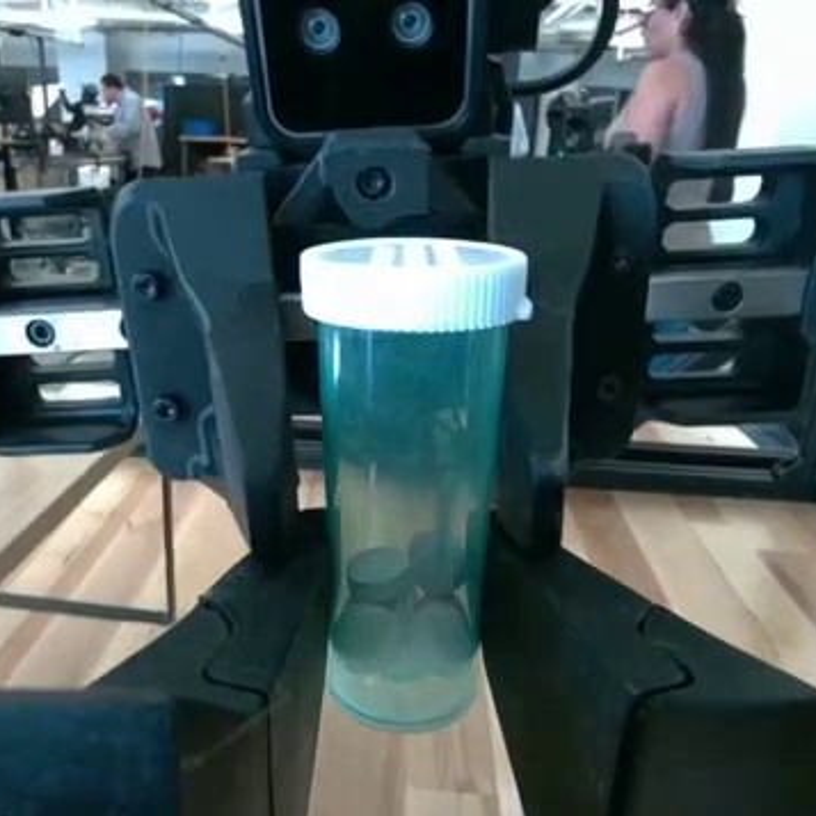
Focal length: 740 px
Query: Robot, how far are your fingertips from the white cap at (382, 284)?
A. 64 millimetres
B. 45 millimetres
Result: B
